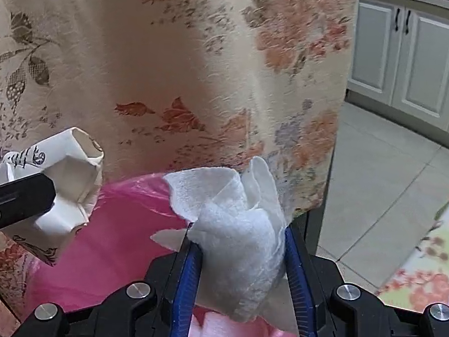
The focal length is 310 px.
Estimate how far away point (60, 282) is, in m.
0.247
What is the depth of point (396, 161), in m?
1.405
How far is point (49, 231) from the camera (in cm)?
13.1
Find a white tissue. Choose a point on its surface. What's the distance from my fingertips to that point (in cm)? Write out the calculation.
Where the fingertips would meet: at (245, 243), depth ≈ 12.9 cm
White tissue: at (236, 214), depth ≈ 10.6 cm
Ahead = object depth - fingertip depth = 10.6 - 12.9 = -2.3 cm
Right of the fingertips ≈ -0.3 cm
Down from the fingertips ≈ -1.7 cm
Distance = sqrt(ahead^2 + right^2 + down^2) = sqrt((-2.3)^2 + (-0.3)^2 + (-1.7)^2) = 2.9 cm
